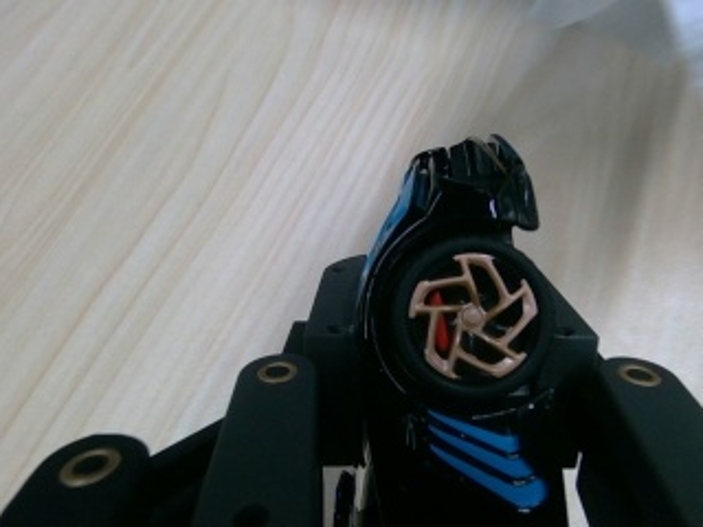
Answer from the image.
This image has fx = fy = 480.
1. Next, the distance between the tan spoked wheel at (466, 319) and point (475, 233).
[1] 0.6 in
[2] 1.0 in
[1]
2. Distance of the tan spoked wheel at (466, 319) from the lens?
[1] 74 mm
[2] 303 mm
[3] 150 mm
[1]
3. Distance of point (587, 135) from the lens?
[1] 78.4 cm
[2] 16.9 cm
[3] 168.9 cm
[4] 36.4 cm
[2]
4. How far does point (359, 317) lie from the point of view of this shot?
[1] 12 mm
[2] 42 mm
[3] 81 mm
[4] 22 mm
[3]
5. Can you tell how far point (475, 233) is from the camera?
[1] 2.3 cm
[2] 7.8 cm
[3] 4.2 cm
[2]
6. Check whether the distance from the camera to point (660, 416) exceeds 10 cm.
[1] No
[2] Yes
[1]
